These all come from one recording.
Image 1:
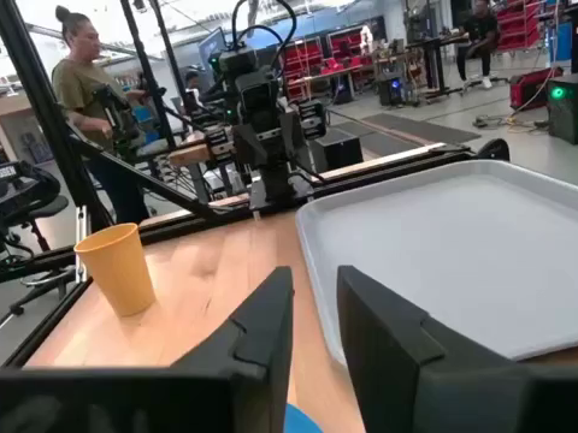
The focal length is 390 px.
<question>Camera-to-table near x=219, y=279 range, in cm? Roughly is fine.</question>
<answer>54cm.</answer>
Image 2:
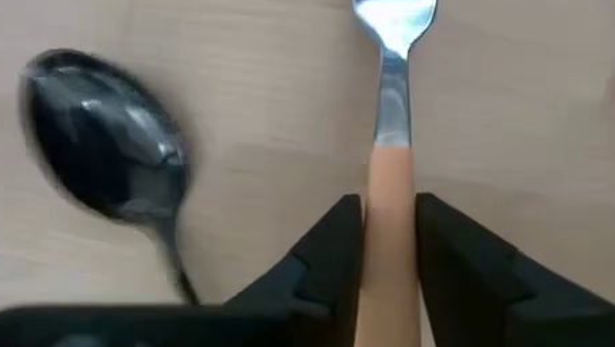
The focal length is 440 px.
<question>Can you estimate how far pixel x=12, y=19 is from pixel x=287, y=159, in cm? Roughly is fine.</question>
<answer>9cm.</answer>
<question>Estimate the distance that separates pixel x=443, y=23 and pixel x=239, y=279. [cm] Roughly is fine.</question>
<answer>10cm.</answer>
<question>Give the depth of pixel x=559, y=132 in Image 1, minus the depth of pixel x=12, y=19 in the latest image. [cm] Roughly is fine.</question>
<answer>323cm.</answer>
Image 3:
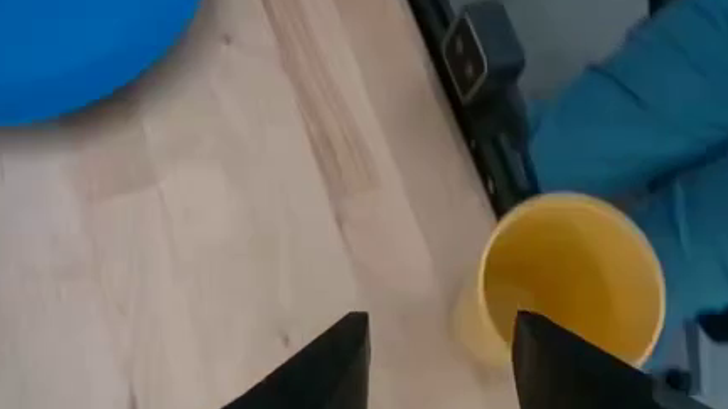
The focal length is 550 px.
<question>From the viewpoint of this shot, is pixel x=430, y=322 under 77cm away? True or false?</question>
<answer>True.</answer>
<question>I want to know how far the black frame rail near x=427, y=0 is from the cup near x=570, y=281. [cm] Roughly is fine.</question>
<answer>22cm.</answer>
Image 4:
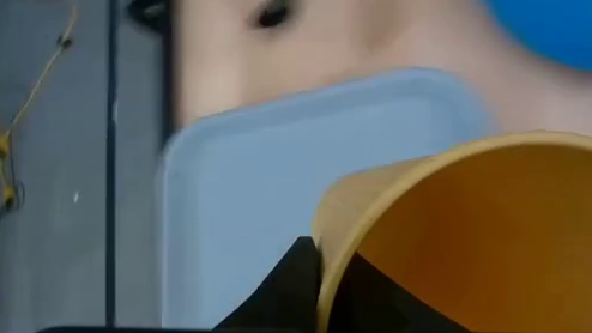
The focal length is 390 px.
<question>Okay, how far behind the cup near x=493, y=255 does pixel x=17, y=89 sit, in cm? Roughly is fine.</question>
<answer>207cm.</answer>
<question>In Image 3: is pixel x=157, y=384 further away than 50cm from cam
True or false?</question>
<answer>False.</answer>
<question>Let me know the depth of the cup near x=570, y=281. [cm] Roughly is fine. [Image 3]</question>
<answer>29cm.</answer>
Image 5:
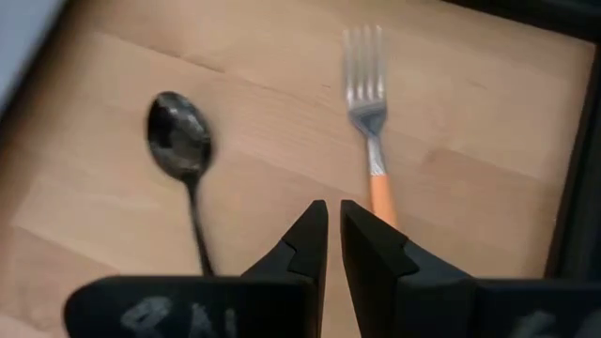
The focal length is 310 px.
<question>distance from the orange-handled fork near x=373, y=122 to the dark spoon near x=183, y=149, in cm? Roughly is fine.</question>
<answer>12cm.</answer>
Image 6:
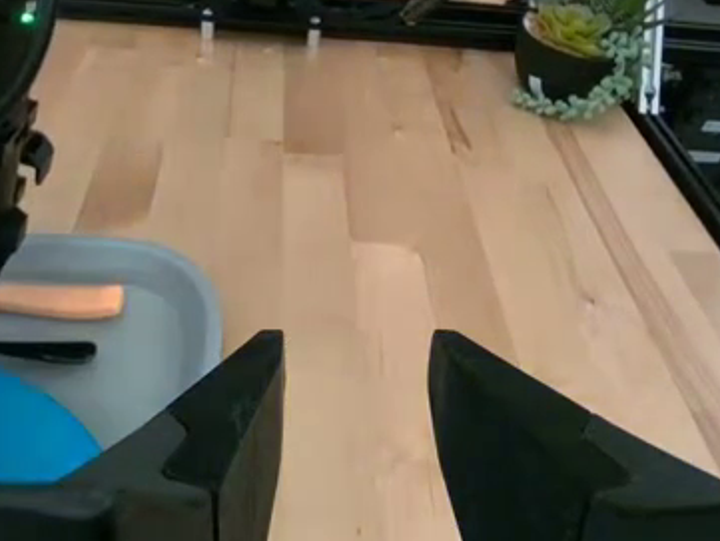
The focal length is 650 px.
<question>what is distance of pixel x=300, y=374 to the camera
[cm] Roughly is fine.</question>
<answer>37cm.</answer>
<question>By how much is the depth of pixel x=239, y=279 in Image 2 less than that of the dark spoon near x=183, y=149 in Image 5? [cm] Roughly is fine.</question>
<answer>4cm.</answer>
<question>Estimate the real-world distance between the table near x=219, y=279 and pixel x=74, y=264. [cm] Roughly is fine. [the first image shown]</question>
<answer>36cm.</answer>
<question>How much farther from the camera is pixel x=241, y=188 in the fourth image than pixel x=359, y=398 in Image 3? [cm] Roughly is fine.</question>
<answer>34cm.</answer>
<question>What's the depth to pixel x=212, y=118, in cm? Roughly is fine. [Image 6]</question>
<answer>54cm.</answer>
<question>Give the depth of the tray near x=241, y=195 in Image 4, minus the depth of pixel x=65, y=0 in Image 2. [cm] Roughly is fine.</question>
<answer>30cm.</answer>
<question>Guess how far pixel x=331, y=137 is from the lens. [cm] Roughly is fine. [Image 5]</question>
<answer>20cm.</answer>
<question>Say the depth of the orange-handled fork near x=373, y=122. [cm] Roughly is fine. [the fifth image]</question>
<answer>20cm.</answer>
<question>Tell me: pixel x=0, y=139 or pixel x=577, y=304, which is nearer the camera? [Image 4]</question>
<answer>Pixel x=577, y=304.</answer>
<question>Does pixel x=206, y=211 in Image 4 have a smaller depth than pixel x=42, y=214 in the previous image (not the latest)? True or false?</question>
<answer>False.</answer>
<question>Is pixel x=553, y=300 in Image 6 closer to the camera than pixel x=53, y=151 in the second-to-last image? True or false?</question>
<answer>False.</answer>
